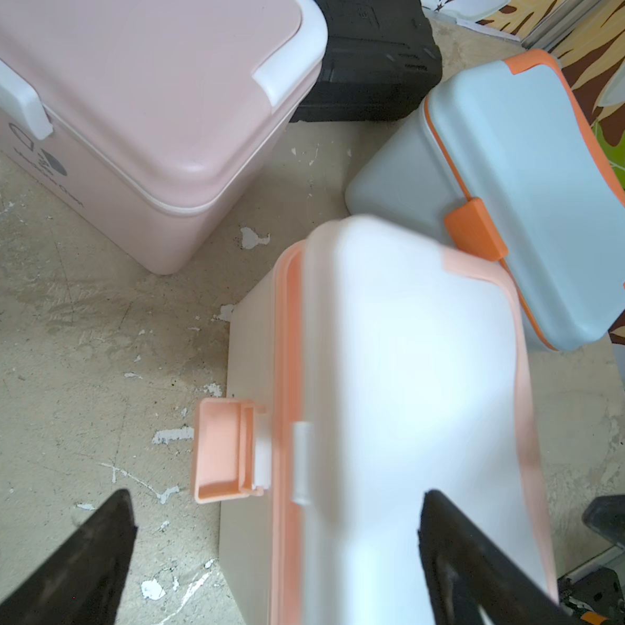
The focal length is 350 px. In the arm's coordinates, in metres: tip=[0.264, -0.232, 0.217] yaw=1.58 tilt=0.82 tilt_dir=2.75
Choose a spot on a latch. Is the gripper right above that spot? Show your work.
Latch: at (223, 453)
Going straight down, the gripper lands at: (213, 471)
Error right in the image ≈ 0.004 m
Error up in the image ≈ 0.007 m
Image right, in the arm's axes = (cos(yaw), sin(yaw)) = (cos(1.58), sin(1.58)) = (-0.009, 1.000)
Image up, in the arm's axes = (-sin(yaw), cos(yaw)) = (-1.000, -0.009)
Move = error right × image right + error up × image up = 0.004 × (-0.009, 1.000) + 0.007 × (-1.000, -0.009) = (-0.007, 0.004) m
New position = tip + move = (0.264, -0.232) + (-0.007, 0.004) = (0.257, -0.228) m
Length of the move = √((-0.007)² + 0.004²) = 0.008 m
Lined up (within 0.02 m)? 0.008 < 0.02, so yes
